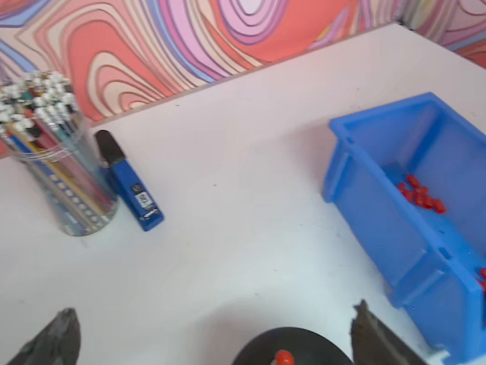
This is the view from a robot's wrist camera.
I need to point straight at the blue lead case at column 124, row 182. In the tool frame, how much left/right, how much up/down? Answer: left: 0.115 meters / down: 0.133 meters
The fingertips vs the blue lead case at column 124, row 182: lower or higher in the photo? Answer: lower
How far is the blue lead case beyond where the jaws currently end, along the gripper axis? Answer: 0.290 meters
